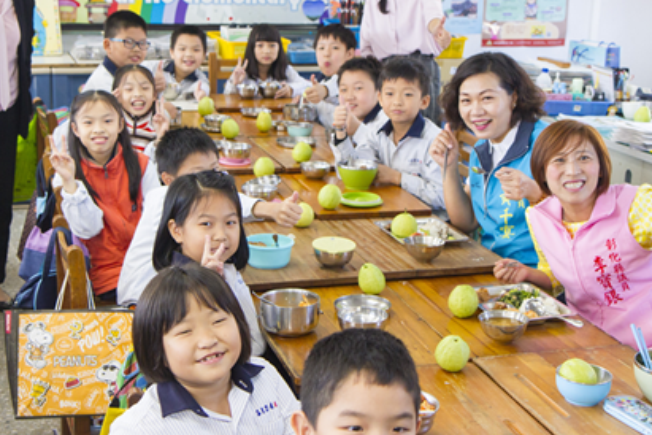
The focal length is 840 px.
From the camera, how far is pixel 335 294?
2.12 m

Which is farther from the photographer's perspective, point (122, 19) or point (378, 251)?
point (122, 19)

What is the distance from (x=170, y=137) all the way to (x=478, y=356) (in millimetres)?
1213

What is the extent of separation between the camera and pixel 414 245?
2.29m

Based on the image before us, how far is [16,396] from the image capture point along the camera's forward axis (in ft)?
6.87

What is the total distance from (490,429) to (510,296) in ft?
1.97

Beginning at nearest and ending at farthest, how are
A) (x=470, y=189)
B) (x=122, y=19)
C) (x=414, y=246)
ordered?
(x=414, y=246) → (x=470, y=189) → (x=122, y=19)

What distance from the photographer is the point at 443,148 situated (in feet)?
9.09

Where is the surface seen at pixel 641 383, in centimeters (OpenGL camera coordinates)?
(59, -31, -161)

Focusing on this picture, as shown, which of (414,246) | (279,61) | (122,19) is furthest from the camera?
(279,61)

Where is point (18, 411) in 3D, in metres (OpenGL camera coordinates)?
(-0.76, -0.48, -2.09)

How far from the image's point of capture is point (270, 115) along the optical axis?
14.0 feet

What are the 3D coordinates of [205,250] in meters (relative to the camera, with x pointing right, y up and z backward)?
(-0.27, -0.07, -1.91)

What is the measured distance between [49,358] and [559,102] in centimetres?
341

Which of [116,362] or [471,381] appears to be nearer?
[471,381]

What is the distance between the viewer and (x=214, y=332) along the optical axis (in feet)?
4.99

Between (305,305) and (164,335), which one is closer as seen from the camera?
(164,335)

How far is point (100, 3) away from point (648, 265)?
4218 mm

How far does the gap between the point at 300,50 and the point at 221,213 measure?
3.68m

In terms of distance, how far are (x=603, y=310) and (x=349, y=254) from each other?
680 mm

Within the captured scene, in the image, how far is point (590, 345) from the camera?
1856mm

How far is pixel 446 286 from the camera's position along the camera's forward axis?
2.19 m

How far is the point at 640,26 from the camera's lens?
6.43m
